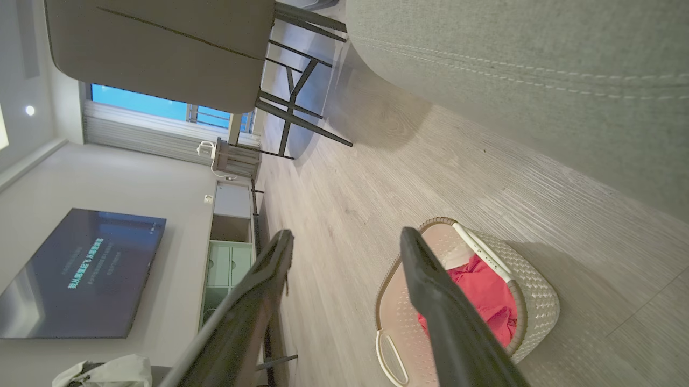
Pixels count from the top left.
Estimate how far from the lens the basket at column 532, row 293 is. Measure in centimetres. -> 32.4 centimeters
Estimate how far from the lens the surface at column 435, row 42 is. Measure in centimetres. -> 24.7 centimeters
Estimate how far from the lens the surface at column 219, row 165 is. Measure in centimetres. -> 338.6 centimeters
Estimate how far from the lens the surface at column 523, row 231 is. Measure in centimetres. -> 46.3 centimeters
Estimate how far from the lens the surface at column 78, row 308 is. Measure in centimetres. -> 157.0 centimeters
